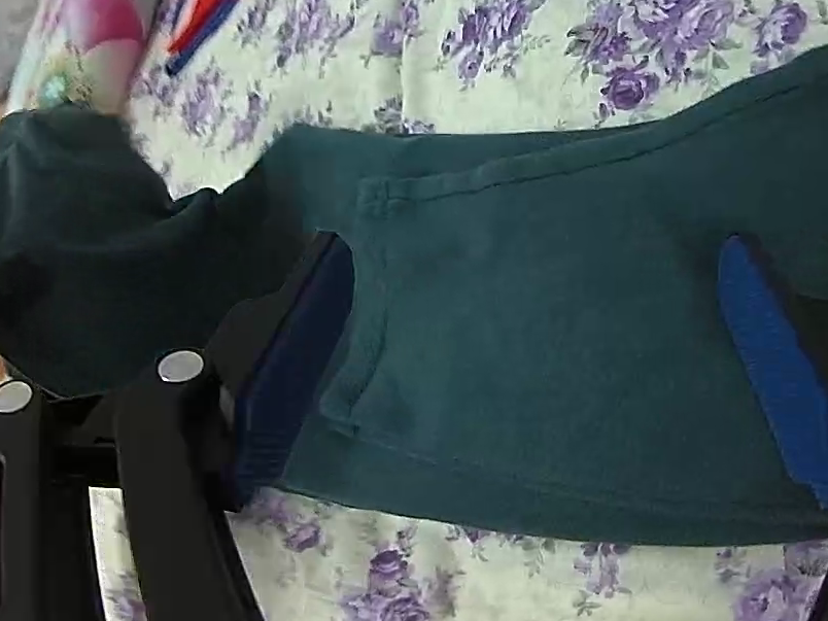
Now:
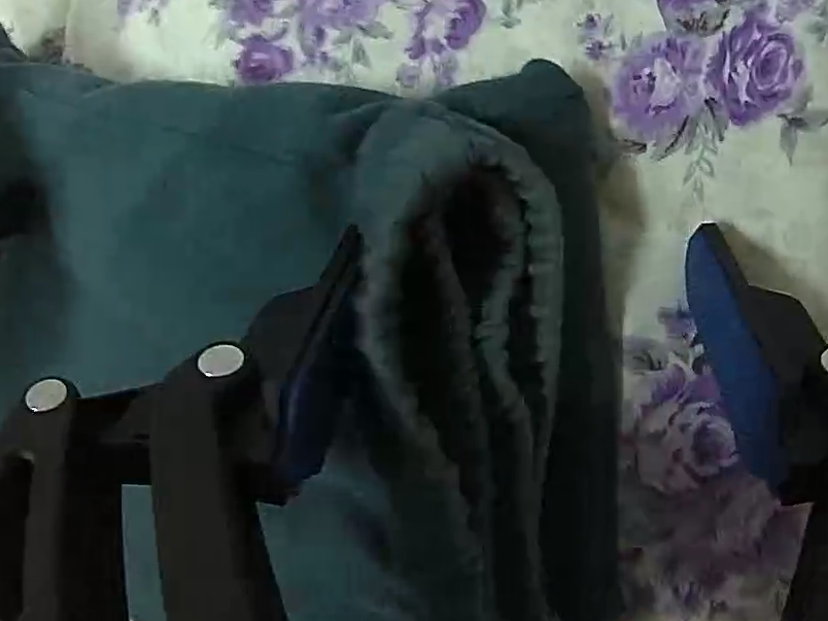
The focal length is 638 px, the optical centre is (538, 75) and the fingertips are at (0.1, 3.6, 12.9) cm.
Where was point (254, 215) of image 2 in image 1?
[677, 201]
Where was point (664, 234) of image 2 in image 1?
out of view
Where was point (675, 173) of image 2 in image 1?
out of view
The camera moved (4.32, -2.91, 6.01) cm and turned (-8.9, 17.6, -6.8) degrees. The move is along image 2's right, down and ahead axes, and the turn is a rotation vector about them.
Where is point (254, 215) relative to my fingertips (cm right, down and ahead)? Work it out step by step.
Match in image 1: (677, 201)
Lens distortion: too large to triangulate
Estimated depth: about 12.1 cm
Right of the camera: about -5.9 cm
Down from the camera: about 2.9 cm
Offset = (right, down, depth) - fingertips = (-5.9, 2.9, 12.1) - (0.1, 3.6, 12.9) = (-6.0, -0.7, -0.8) cm
Is that point where the fingertips would close? no
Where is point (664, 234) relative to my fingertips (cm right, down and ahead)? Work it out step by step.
Match in image 1: out of view, so can't triangulate
Estimated depth: about 12.2 cm
Right of the camera = (x - centre x) * depth / focal length = (664 - 538) * 12.2 / 638 = 2.4 cm
Down from the camera = (y - centre y) * depth / focal length = (234 - 75) * 12.2 / 638 = 3.0 cm
Offset = (right, down, depth) - fingertips = (2.4, 3.0, 12.2) - (0.1, 3.6, 12.9) = (2.3, -0.6, -0.7) cm
Is that point where the fingertips would close? maybe
